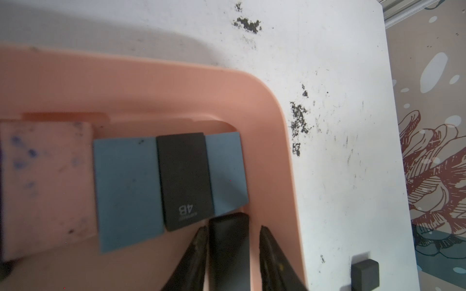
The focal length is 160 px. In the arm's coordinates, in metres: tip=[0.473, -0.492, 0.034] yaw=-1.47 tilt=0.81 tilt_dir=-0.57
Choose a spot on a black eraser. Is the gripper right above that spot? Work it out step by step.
Black eraser: at (228, 249)
Spot straight below the gripper: (229, 233)
Gap right in the image ≈ -0.001 m
Gap up in the image ≈ -0.009 m
Image right, in the arm's axes = (cos(yaw), sin(yaw)) = (cos(-1.47), sin(-1.47)) = (0.101, -0.995)
Image up, in the arm's axes = (-sin(yaw), cos(yaw)) = (0.995, 0.101)
Move = gap right × image right + gap up × image up = -0.001 × (0.101, -0.995) + (-0.009) × (0.995, 0.101) = (-0.009, 0.000) m
Goal = tip + move = (0.473, -0.492) + (-0.009, 0.000) = (0.464, -0.492) m
Length of the move = √((-0.009)² + 0.000²) = 0.009 m
Lined up (within 0.02 m)? 0.009 < 0.02, so yes
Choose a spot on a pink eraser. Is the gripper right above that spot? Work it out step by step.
Pink eraser: at (45, 186)
Spot straight below the gripper: (229, 233)
Gap right in the image ≈ -0.079 m
Gap up in the image ≈ 0.030 m
Image right, in the arm's axes = (cos(yaw), sin(yaw)) = (cos(-1.47), sin(-1.47)) = (0.101, -0.995)
Image up, in the arm's axes = (-sin(yaw), cos(yaw)) = (0.995, 0.101)
Move = gap right × image right + gap up × image up = -0.079 × (0.101, -0.995) + 0.030 × (0.995, 0.101) = (0.022, 0.082) m
Goal = tip + move = (0.473, -0.492) + (0.022, 0.082) = (0.495, -0.410) m
Length of the move = √(0.022² + 0.082²) = 0.085 m
Lined up (within 0.02 m)? 0.085 ≥ 0.02, so no
